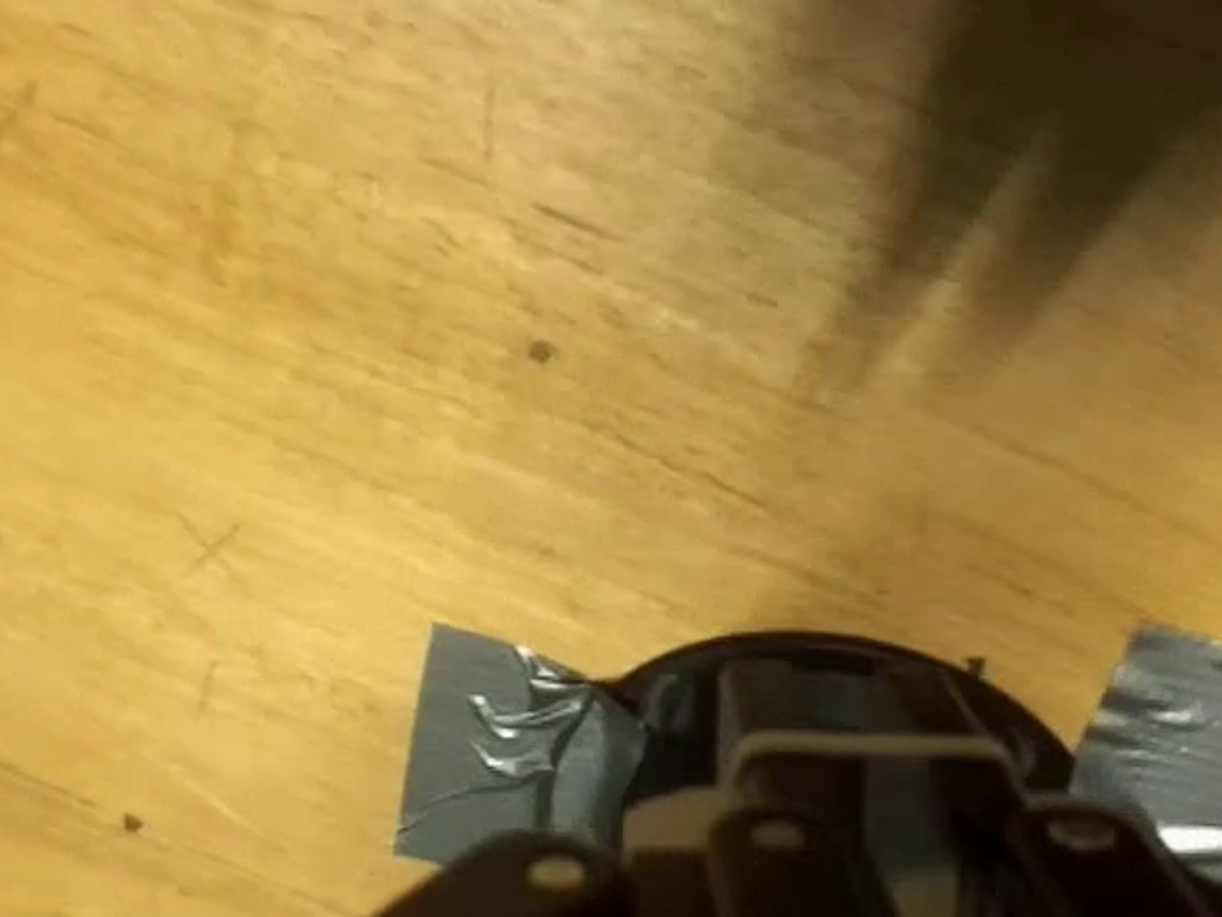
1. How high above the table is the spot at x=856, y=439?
Its height is 0.0 inches.
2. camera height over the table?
It's 8.1 inches up.
